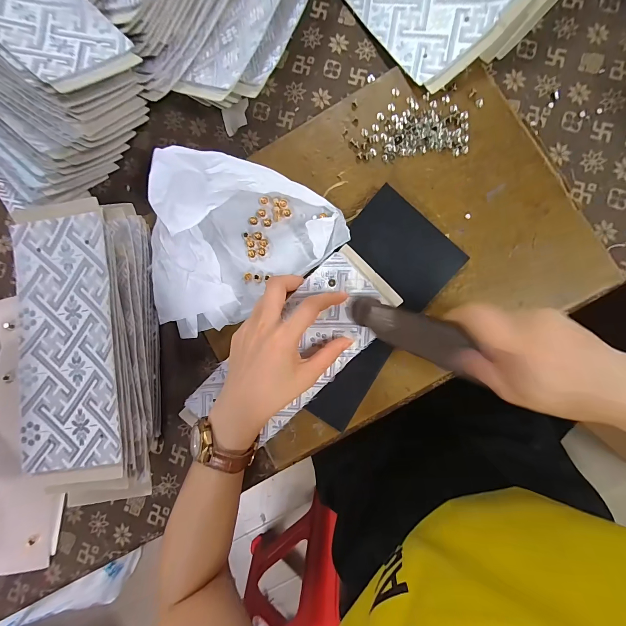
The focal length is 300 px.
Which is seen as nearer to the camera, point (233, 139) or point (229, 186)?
point (229, 186)

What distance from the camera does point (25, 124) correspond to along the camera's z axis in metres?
0.314

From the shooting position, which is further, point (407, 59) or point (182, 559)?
point (407, 59)

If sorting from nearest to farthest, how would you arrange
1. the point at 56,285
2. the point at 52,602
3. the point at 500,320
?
the point at 500,320
the point at 56,285
the point at 52,602

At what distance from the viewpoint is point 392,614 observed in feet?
0.745

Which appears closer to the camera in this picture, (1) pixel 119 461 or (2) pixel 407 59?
(1) pixel 119 461

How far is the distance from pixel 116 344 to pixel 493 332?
0.309 metres

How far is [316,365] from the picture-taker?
28.4 centimetres

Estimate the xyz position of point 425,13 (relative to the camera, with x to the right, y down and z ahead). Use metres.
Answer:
(0.120, -0.320, 0.322)

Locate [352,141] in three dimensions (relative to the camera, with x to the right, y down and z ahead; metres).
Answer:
(0.043, -0.188, 0.330)

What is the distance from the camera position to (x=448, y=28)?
1.029ft

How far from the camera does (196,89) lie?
1.049 ft

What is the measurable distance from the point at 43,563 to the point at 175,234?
1.276ft

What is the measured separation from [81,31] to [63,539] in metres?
0.535

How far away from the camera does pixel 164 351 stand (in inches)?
13.55

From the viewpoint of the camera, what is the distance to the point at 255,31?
307 millimetres

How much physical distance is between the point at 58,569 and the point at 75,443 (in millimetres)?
206

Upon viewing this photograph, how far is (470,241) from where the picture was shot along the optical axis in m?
0.314

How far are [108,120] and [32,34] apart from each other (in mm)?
80

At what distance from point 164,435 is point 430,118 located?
45.4 centimetres

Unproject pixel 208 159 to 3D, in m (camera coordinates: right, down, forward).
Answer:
(-0.102, -0.150, 0.293)

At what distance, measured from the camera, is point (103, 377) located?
0.264 metres

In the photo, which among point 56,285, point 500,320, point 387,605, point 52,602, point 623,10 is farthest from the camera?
point 52,602
